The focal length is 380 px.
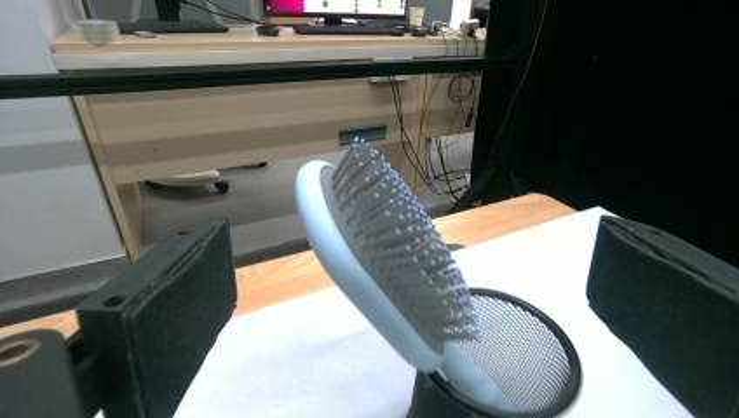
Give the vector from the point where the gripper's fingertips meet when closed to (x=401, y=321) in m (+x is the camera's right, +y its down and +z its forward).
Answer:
(0.003, 0.039, 0.042)

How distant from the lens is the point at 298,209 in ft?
0.476

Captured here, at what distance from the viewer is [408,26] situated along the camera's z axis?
5.240ft

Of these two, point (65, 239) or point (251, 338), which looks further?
point (65, 239)

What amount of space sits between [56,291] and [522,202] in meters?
1.419

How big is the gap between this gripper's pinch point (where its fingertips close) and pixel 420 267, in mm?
44

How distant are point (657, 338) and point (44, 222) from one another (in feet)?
4.832

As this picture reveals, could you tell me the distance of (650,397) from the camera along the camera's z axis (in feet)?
0.960

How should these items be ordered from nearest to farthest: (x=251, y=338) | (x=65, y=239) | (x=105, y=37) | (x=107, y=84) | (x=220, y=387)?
(x=220, y=387), (x=251, y=338), (x=107, y=84), (x=105, y=37), (x=65, y=239)

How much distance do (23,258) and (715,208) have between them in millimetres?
2021

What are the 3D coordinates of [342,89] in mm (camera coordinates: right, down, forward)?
(-103, -440, 1392)

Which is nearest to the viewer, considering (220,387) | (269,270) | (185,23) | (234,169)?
(220,387)

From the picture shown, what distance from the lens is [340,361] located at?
1.019ft

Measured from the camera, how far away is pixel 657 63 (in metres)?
1.092

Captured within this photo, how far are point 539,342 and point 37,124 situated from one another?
1.314 meters

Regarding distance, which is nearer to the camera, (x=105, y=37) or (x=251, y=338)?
(x=251, y=338)

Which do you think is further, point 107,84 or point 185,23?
point 185,23

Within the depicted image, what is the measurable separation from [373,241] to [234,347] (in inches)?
9.16

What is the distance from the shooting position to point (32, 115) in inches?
39.57

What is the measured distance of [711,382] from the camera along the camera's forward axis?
65mm

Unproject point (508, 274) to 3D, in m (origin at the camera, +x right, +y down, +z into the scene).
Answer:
(0.152, 0.072, 0.417)

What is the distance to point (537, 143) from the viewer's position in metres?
1.423

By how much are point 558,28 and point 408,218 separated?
1.370 meters

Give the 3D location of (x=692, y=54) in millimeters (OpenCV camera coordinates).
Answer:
(867, -415, 1011)

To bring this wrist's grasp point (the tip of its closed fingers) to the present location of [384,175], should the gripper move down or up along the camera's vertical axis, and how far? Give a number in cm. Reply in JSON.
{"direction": "up", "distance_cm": 2.1}

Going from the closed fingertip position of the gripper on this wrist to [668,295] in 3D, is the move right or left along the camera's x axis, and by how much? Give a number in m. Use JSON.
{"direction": "right", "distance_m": 0.047}

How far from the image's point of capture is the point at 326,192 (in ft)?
0.482
